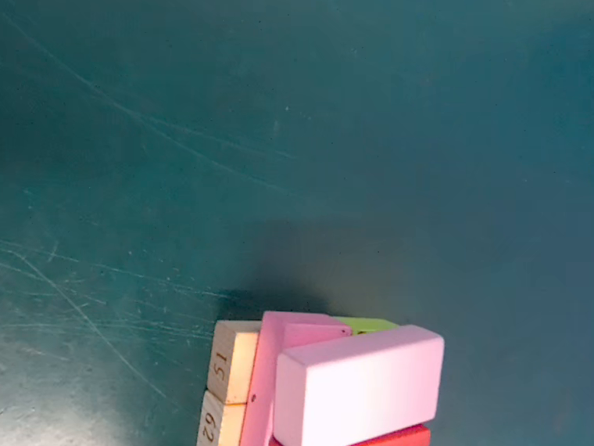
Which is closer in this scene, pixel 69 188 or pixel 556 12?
pixel 69 188

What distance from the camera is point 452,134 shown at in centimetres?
25.0

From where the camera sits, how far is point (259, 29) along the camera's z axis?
18.2cm

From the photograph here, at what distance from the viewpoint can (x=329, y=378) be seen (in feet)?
0.54

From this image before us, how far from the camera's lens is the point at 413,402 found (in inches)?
7.42

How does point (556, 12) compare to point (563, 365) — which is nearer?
point (556, 12)

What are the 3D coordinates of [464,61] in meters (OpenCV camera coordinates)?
(0.066, -0.063, 0.246)

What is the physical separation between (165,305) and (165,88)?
0.222ft

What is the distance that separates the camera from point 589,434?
372 mm

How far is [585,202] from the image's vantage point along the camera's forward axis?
32.1 cm

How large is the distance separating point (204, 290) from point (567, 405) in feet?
0.86

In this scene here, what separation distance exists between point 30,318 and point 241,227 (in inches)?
3.07

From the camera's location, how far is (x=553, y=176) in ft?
0.98

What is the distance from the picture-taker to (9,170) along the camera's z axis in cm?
13.7

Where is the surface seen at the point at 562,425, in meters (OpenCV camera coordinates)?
(0.151, 0.113, 0.350)

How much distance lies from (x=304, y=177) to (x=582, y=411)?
0.26 m

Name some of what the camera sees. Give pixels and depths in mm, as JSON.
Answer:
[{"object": "tower", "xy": [323, 419], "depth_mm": 164}]

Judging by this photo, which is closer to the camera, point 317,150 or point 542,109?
point 317,150
